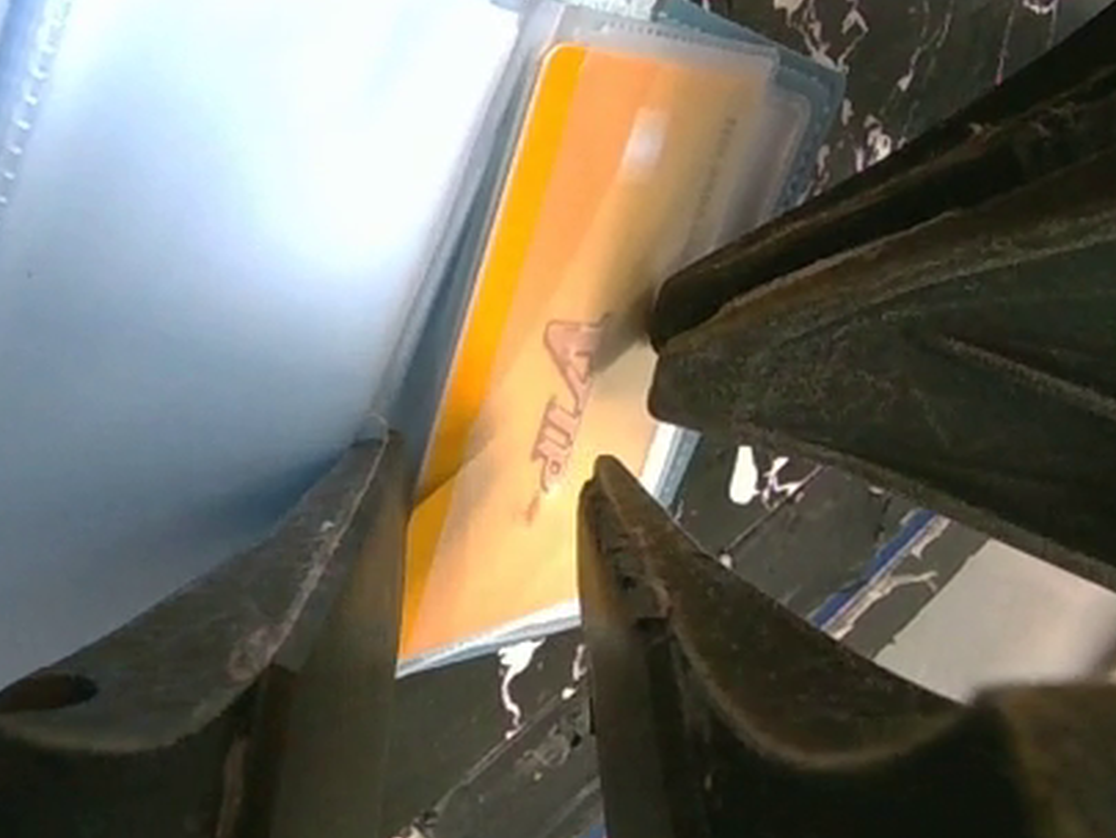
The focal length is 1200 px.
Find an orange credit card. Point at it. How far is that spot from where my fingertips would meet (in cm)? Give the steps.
Where the fingertips would meet: at (483, 465), depth: about 14.9 cm
Orange credit card: at (640, 119), depth: about 16.0 cm
Forward = object depth - fingertip depth = 16.0 - 14.9 = 1.1 cm
Right of the fingertips: about 2.1 cm
Down from the fingertips: about -4.5 cm
Straight-line distance = sqrt(forward^2 + right^2 + down^2) = sqrt(1.1^2 + 2.1^2 + (-4.5)^2) = 5.1 cm
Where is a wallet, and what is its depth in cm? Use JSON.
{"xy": [39, 285], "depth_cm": 10.8}
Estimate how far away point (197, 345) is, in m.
0.123
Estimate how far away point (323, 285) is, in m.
0.132
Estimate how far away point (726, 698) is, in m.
0.070
